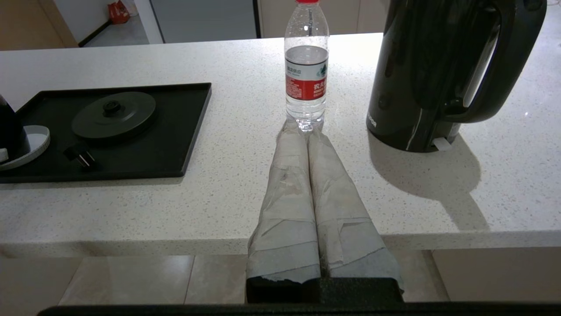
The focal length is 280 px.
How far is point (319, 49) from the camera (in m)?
0.364
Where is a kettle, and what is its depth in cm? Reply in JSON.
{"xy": [458, 42], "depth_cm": 29.3}
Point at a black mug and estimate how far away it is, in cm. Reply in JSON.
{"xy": [14, 144], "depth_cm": 41.1}
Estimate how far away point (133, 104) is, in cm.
49.2
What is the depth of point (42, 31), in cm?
237.0
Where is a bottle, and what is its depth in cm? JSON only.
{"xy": [307, 35], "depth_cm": 35.6}
